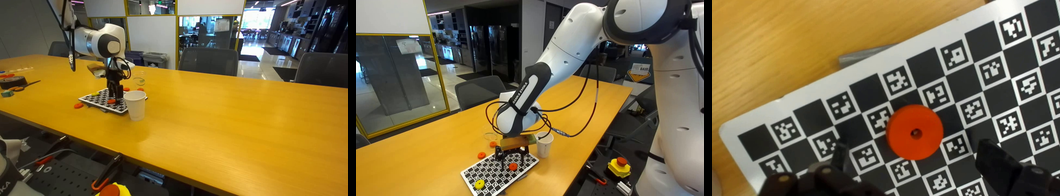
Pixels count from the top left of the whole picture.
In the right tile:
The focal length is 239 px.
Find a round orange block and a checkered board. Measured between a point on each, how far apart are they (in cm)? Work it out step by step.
Round orange block: at (915, 132), depth ≈ 16.1 cm
Checkered board: at (968, 83), depth ≈ 15.8 cm
Offset across the image ≈ 4.8 cm
Depth offset = 16.1 - 15.8 = 0.3 cm
Total distance = sqrt(offset across the image^2 + depth offset^2) = sqrt(4.8^2 + 0.3^2) = 4.8 cm
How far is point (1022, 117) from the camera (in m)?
0.17
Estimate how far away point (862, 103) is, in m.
0.16
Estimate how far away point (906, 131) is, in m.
0.15
